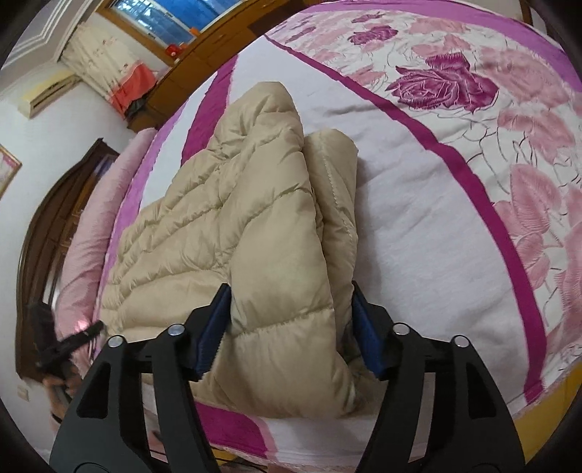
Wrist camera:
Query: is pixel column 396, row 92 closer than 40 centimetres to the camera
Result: Yes.
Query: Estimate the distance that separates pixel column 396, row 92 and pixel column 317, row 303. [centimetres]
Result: 22.2 centimetres
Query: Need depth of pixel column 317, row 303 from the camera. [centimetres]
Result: Around 8.6 centimetres.
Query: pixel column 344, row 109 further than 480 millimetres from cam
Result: No.
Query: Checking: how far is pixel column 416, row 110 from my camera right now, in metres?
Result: Maybe 0.156 metres.
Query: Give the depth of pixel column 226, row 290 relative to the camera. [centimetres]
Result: Somewhere near 11.0 centimetres.
